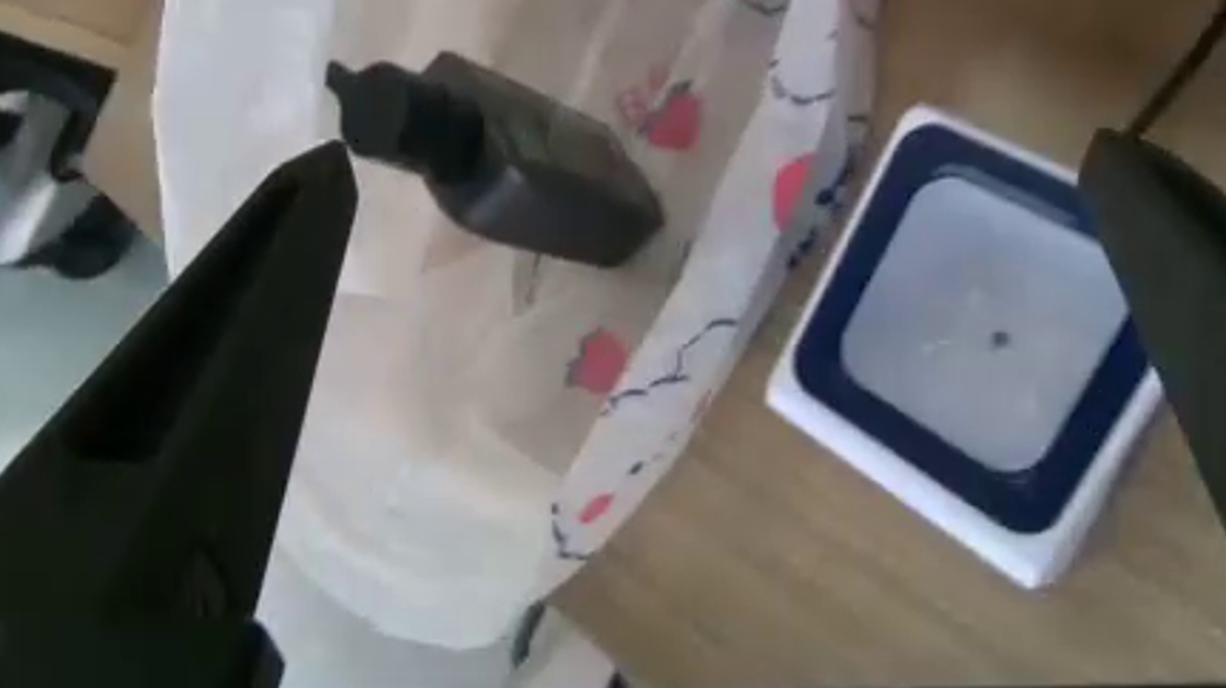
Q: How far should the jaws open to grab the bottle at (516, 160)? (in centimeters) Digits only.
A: 5.6
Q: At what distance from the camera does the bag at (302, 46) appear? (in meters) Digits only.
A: 0.280
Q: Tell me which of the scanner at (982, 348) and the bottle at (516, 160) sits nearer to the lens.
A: scanner
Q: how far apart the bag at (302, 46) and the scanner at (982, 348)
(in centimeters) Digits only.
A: 21.6
